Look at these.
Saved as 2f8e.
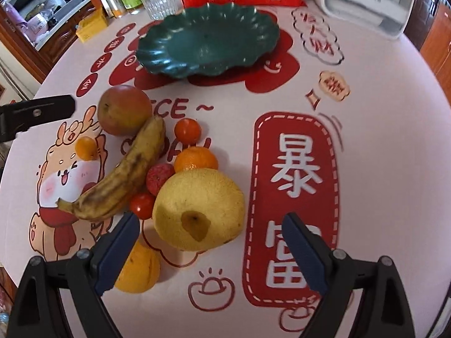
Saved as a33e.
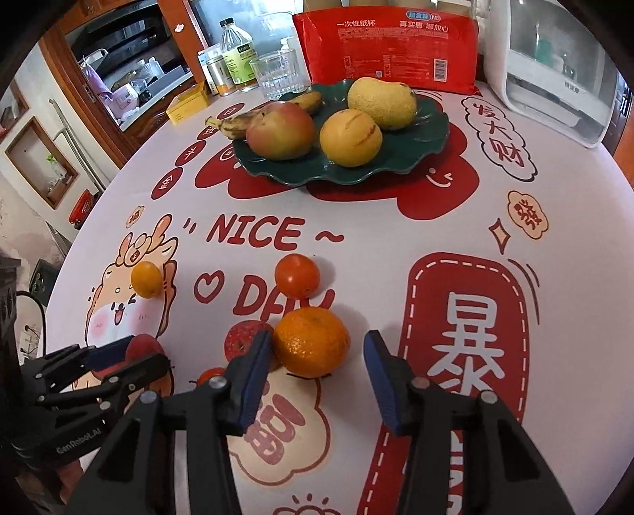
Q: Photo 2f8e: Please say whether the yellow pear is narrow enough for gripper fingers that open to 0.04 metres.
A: No
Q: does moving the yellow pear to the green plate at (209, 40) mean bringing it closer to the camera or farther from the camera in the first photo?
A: Farther
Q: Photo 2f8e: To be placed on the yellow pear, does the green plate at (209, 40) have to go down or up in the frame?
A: Down
